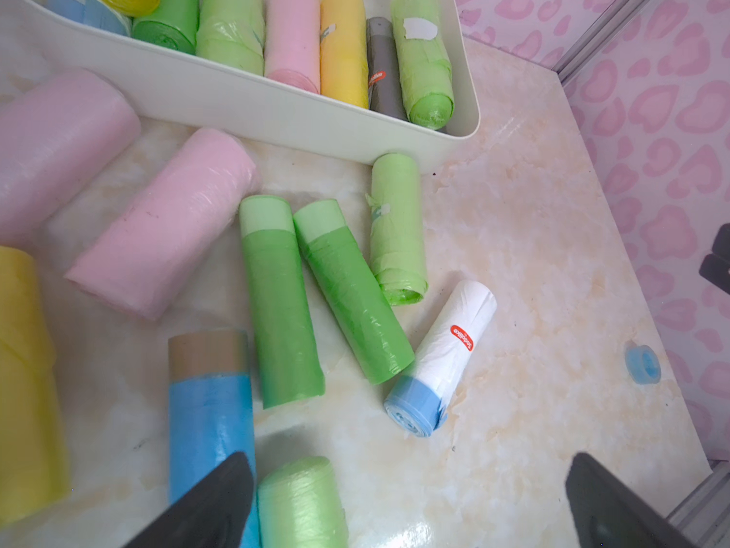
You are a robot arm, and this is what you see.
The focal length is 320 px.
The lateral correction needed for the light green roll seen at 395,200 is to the left.
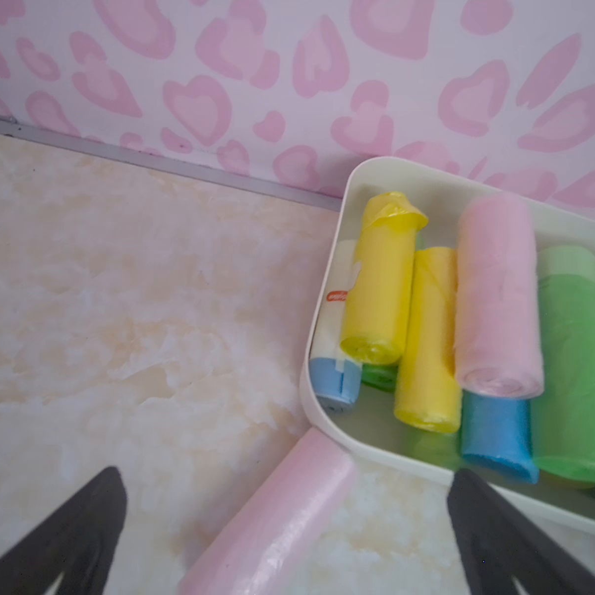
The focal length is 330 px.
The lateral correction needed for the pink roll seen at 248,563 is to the left.
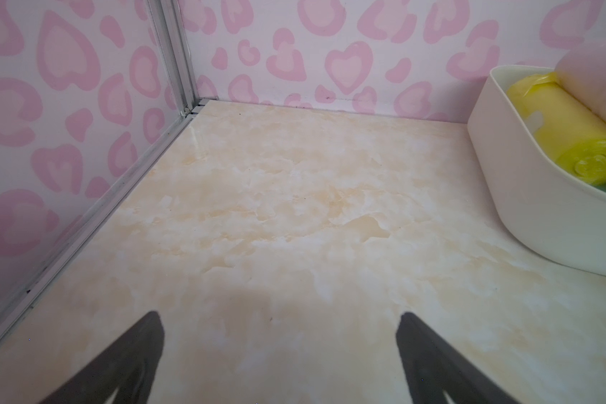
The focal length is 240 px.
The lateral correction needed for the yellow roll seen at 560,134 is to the right.
